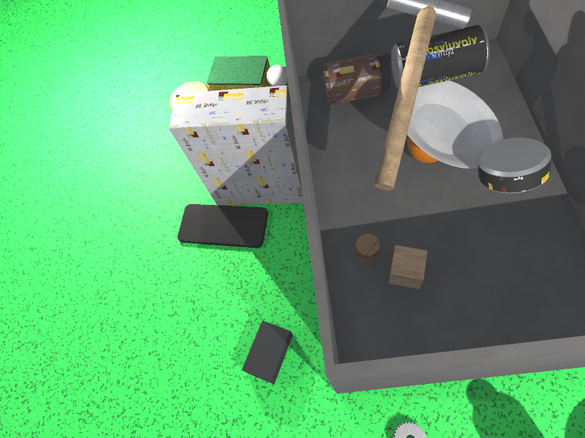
(1) Which is more close to camera, the block at (408, 267) or the phone at (223, 225)?
Solution: the block
(2) Please tell me the depth of the jar at (356, 78) as seen from the camera. (Unit: centimetres) A rough figure will do.
Solution: 74 centimetres
(3) Depth to the can at (514, 165), please. (Unit: centimetres) A rough figure will do.
Solution: 54 centimetres
(4) What is the depth separation between pixel (530, 385) and pixel (140, 350), the farther of the two in centimetres? A rough figure will do.
Solution: 9 centimetres
(5) Which is at less depth: pixel (530, 121) or pixel (385, 155)?
Solution: pixel (385, 155)
(6) Tell me the distance from the viewpoint to pixel (347, 264). (Unit: centimetres) A rough figure will do.
Solution: 65 centimetres
(7) How far is pixel (317, 139) from where the picture was taken in centimetres? A rough figure will do.
Solution: 77 centimetres
